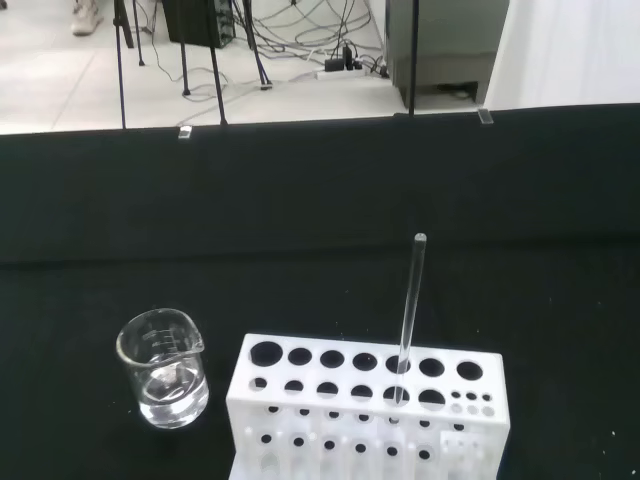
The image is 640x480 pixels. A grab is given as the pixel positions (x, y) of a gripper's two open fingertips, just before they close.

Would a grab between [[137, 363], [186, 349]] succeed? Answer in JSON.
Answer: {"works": false, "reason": "too_narrow"}

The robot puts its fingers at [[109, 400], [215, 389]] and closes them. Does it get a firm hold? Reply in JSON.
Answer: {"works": false, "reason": "slips"}

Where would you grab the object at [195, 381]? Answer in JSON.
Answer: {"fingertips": [[111, 372], [210, 339]]}

